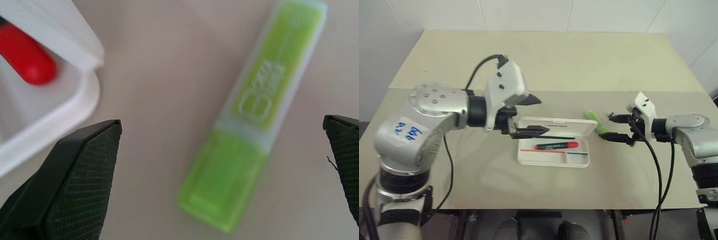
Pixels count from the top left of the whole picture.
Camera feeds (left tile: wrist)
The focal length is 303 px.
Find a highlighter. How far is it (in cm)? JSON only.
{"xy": [254, 117], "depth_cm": 14.9}
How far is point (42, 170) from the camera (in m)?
0.064
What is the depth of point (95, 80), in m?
0.168
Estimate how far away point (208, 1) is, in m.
0.193
